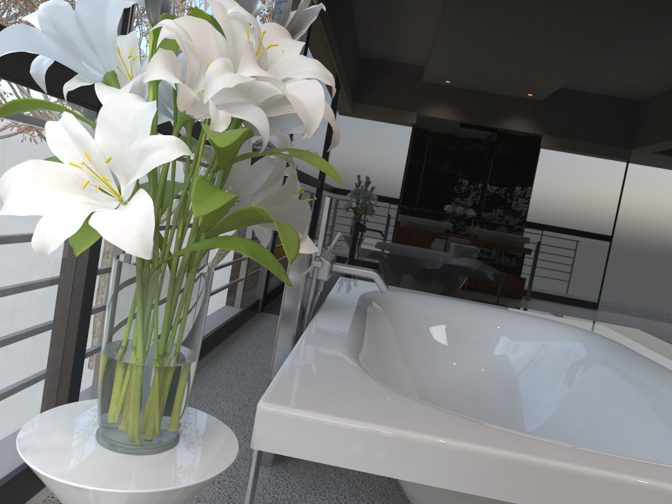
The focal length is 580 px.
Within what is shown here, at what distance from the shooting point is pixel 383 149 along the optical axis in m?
4.05

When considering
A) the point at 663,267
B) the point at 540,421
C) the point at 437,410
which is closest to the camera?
the point at 437,410

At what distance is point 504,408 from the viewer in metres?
2.54

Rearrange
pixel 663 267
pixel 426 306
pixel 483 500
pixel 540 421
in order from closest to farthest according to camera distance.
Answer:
pixel 483 500 → pixel 540 421 → pixel 426 306 → pixel 663 267

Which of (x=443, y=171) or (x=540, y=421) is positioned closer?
(x=540, y=421)

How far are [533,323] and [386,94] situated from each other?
79.7 inches

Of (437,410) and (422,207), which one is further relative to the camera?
(422,207)

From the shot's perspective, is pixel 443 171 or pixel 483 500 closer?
pixel 483 500

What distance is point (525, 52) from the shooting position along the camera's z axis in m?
3.94

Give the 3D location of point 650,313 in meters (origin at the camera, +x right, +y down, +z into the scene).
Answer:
(2.15, 0.46, 3.98)

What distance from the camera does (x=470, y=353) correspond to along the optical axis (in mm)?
2698

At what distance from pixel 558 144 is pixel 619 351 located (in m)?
2.05

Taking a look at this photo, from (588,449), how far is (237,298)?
16.2 ft

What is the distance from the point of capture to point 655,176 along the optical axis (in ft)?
12.9

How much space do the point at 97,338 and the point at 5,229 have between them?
14.1 metres

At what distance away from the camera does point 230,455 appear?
850 mm

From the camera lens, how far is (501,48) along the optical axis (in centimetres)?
395

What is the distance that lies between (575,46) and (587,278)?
157 centimetres

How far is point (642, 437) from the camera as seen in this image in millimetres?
1830

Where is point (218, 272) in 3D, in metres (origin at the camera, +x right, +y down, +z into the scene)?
(-0.75, 0.17, 3.73)

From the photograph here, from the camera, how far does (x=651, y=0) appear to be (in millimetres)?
3854

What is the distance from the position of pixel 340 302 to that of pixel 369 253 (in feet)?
6.41

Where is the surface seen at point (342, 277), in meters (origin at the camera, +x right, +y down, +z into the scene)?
(0.03, 0.16, 2.91)
